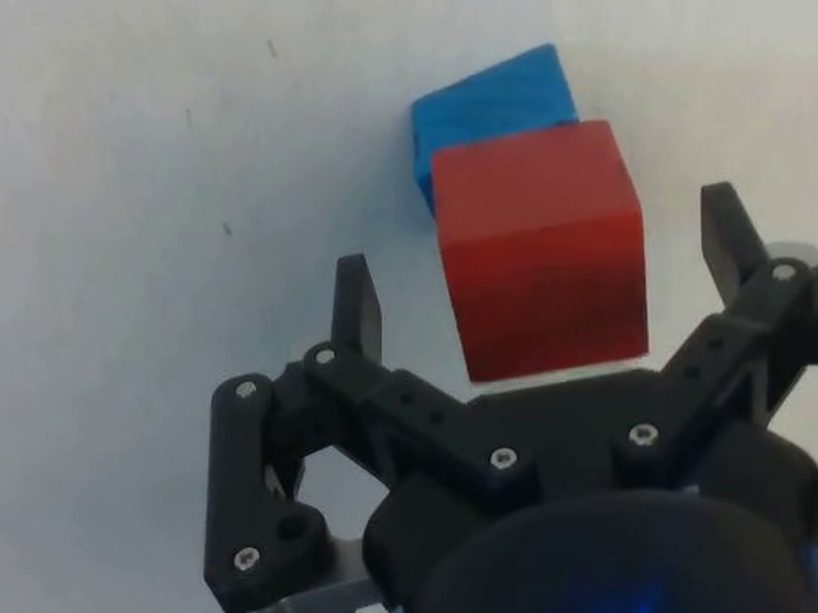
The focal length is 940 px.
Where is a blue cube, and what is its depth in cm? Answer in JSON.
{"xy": [488, 115], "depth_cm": 27.6}
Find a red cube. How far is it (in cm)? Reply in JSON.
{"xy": [537, 244], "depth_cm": 22.5}
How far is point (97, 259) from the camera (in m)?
0.344
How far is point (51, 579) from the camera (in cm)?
46.5
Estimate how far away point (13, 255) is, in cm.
34.2
